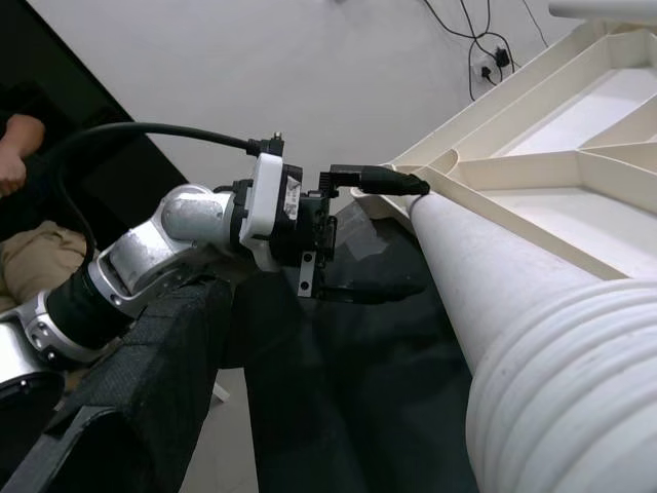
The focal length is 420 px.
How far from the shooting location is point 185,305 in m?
0.085

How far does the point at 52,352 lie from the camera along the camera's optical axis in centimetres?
31.6

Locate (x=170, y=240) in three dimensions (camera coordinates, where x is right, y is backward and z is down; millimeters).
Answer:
(-117, -306, -1)

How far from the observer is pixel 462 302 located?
184 mm

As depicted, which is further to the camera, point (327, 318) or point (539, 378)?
point (327, 318)

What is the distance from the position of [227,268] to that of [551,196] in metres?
0.262

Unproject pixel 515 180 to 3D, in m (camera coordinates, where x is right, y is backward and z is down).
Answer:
(0.158, -0.351, -0.053)

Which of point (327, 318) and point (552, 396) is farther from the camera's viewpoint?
point (327, 318)

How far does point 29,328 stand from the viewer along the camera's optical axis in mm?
313

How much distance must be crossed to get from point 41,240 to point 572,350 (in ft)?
3.930

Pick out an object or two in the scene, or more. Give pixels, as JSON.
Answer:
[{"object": "seated person", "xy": [27, 205]}]

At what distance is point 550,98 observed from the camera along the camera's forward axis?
429 millimetres

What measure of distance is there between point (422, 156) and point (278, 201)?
0.257 metres

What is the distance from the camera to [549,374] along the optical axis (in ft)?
0.224

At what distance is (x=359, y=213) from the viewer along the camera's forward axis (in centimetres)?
44.5

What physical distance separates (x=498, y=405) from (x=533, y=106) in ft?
1.420

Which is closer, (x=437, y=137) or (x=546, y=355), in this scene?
(x=546, y=355)

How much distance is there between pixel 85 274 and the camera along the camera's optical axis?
0.317 m
